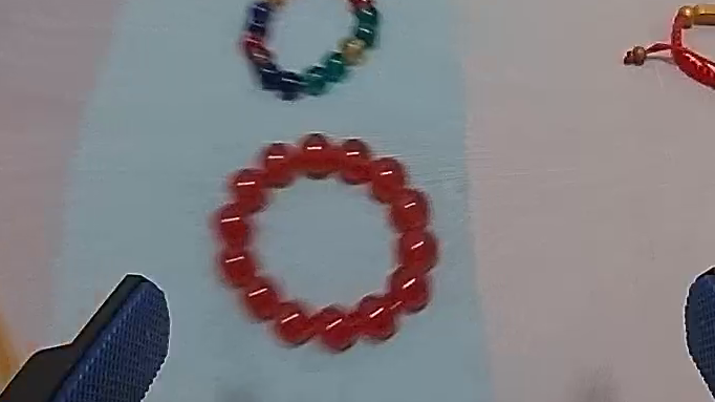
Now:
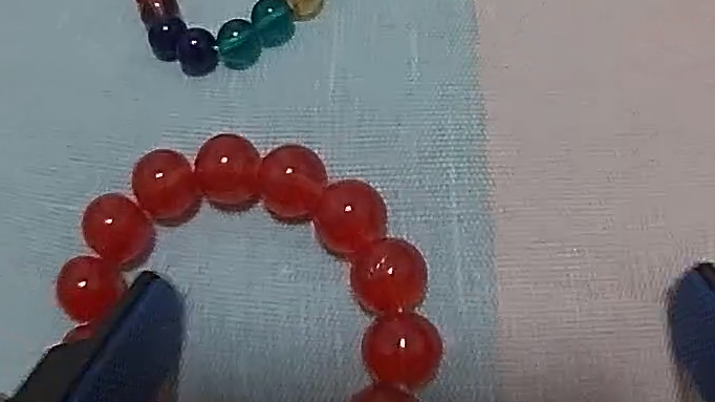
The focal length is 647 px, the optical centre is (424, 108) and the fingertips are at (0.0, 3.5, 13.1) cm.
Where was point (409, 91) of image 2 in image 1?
[421, 109]
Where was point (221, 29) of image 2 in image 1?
[303, 72]
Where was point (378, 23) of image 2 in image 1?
[400, 66]
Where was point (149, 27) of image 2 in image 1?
[255, 71]
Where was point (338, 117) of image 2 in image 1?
[378, 124]
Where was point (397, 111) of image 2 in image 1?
[414, 121]
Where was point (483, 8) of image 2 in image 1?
[465, 57]
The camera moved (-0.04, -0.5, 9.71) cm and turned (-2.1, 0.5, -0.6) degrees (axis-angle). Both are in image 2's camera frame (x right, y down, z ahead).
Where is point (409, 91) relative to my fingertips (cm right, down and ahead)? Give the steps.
Same point in image 1: (421, 109)
Lens distortion: small
Corrected for the turn = (421, 109) rotated by (2.1, -0.5, 0.6) degrees = (415, 85)
Disparity in x = 415 − 409 = 6 px, too small to triangulate
Depth ≈ 13.9 cm
Right of the camera = (x − centre x) × depth / focal length = (409 − 424) × 13.9 / 647 = -0.3 cm
Down from the camera = (y − centre y) × depth / focal length = (91 − 108) × 13.9 / 647 = -0.4 cm
From the fingertips = (right, down, depth) − fingertips = (-0.3, -0.4, 13.9) − (0.0, 3.5, 13.1) = (-0.3, -3.9, 0.8) cm
Is that point where the fingertips would close? no
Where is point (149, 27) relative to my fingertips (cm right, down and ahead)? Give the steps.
Same point in image 1: (255, 71)
Lens distortion: too large to triangulate
Depth ≈ 14.5 cm
Right of the camera ≈ -6.6 cm
Down from the camera ≈ -1.9 cm
From the fingertips = (right, down, depth) − fingertips = (-6.6, -1.9, 14.5) − (0.0, 3.5, 13.1) = (-6.6, -5.4, 1.4) cm
Is that point where the fingertips would close? no
